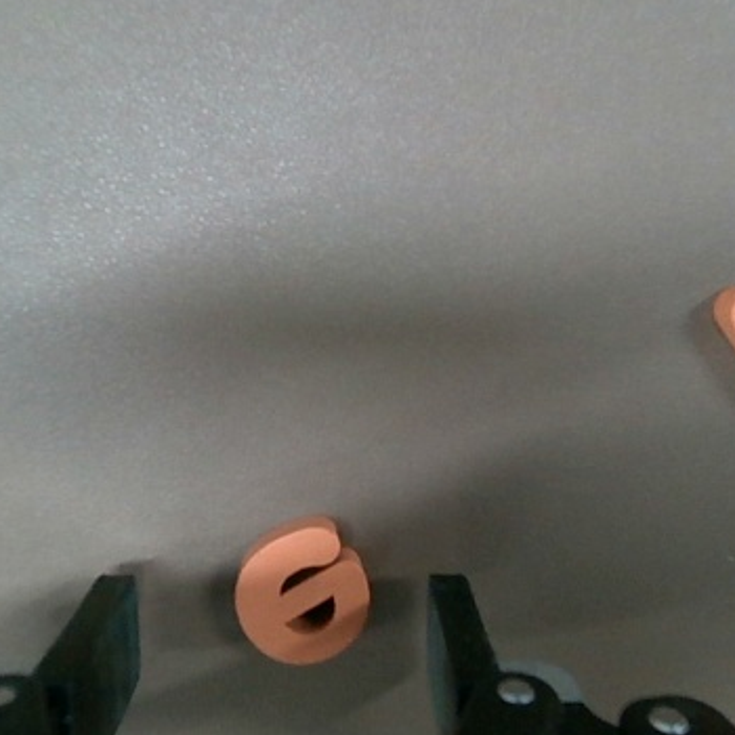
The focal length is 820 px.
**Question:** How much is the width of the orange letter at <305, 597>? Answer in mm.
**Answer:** Something like 25 mm.

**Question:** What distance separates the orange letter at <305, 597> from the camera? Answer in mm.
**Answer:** 154 mm, roughly.

